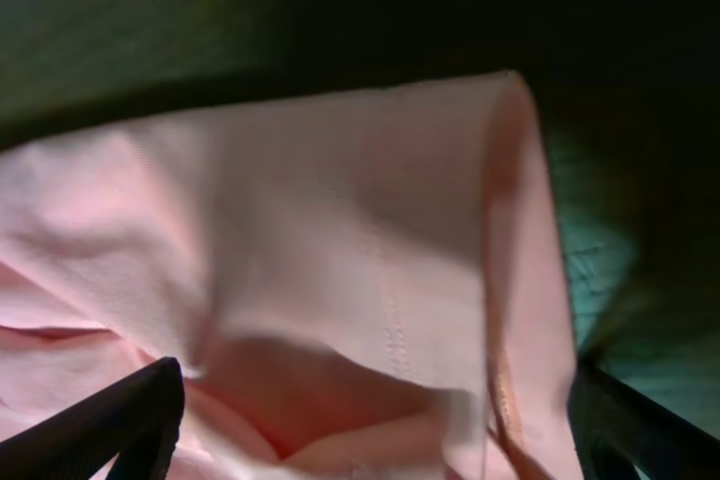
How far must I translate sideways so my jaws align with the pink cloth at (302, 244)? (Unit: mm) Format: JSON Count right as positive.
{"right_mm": -15}
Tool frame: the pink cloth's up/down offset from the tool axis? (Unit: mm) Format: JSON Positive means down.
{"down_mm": -33}
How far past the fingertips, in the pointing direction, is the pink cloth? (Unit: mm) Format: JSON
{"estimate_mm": 8}
